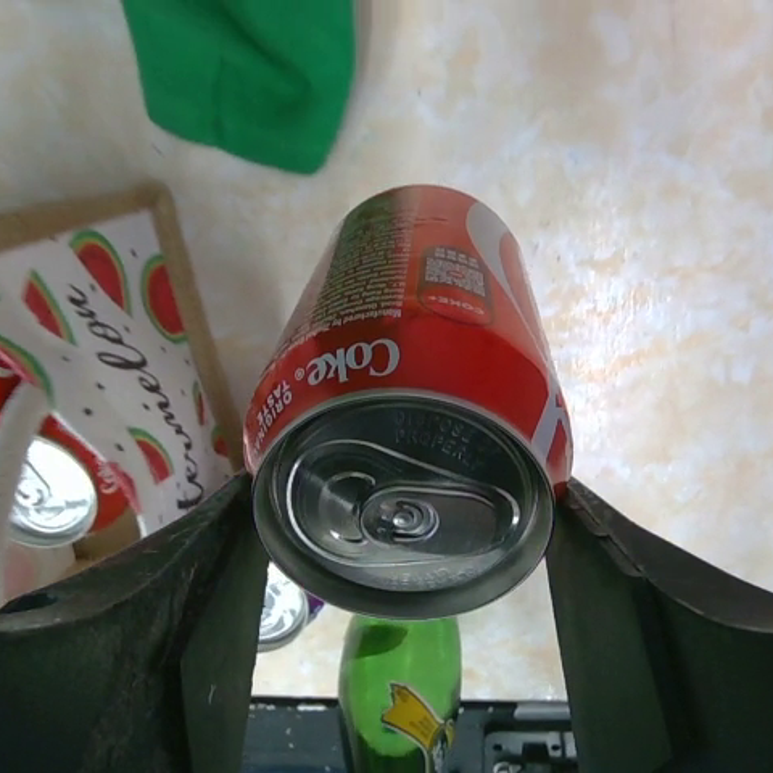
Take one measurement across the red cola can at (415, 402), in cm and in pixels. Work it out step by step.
Physical size: about 6.1 cm
Endpoints: (246, 429), (556, 381)
Apparent size = sqrt((556 - 246)^2 + (429 - 381)^2) = 314 px
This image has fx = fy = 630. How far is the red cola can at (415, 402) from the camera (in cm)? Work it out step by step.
Depth = focal length * physical size / apparent size = 630 * 6.1 / 314 = 12.2 cm
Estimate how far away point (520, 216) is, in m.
0.327
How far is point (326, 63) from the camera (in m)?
0.278
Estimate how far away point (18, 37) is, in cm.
30.3
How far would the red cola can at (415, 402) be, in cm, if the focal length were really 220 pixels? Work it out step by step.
Depth = focal length * physical size / apparent size = 220 * 6.1 / 314 = 4.3 cm
